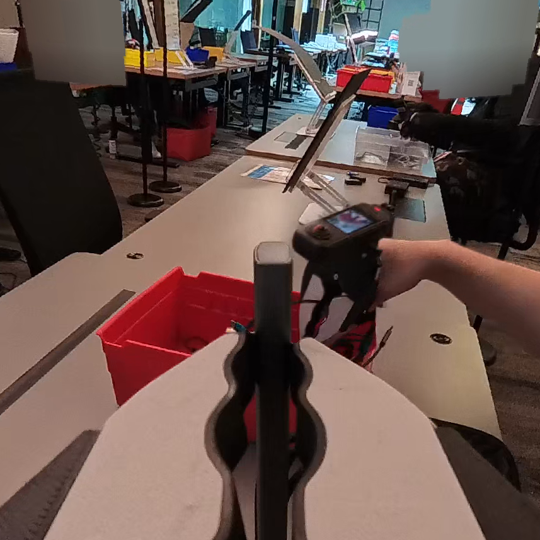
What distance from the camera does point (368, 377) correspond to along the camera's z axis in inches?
4.18

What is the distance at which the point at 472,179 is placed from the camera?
86.32 inches

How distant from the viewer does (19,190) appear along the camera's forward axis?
1.076 metres

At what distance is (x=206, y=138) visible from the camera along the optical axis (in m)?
5.157

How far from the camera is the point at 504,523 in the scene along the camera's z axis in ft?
0.225

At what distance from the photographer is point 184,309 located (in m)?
0.728

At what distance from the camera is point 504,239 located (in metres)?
2.151
